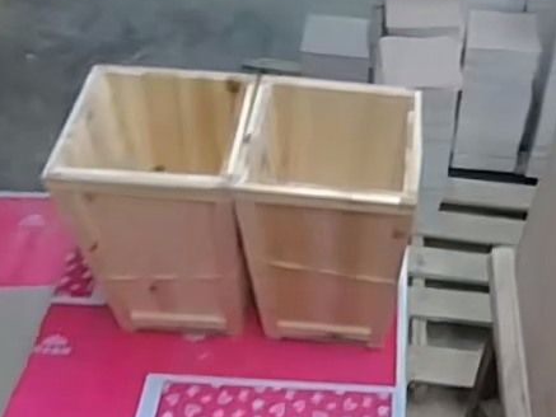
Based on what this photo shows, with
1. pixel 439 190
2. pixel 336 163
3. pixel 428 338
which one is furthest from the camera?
pixel 439 190

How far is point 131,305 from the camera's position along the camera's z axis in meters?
1.22

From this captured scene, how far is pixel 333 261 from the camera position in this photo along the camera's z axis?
1.03m

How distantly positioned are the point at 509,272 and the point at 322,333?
34.0 centimetres

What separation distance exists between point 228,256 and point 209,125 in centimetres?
22.0

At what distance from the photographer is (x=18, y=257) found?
177.5 centimetres

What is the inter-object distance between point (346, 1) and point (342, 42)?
611mm

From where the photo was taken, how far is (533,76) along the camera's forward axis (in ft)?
5.59

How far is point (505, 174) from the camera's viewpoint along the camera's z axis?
1.82 meters

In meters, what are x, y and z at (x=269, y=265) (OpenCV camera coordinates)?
(-0.012, 0.083, 1.082)

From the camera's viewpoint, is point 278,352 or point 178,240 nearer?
point 178,240

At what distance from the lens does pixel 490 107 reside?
1762 mm

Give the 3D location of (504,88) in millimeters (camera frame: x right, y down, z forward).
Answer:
(551, -295, 1741)

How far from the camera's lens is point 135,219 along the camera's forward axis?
1066 mm

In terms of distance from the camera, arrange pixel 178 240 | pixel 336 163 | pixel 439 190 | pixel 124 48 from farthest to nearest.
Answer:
pixel 124 48
pixel 439 190
pixel 336 163
pixel 178 240

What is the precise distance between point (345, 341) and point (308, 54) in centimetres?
107.6

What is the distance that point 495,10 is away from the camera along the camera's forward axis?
1.78 meters

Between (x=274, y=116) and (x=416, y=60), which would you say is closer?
(x=274, y=116)

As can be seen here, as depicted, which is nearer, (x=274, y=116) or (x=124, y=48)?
(x=274, y=116)

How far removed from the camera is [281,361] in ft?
4.02

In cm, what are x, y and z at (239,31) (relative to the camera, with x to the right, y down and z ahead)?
(-13.1, -63.7, 270.7)

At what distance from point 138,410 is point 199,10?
1.91 m

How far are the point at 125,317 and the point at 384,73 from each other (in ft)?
2.59
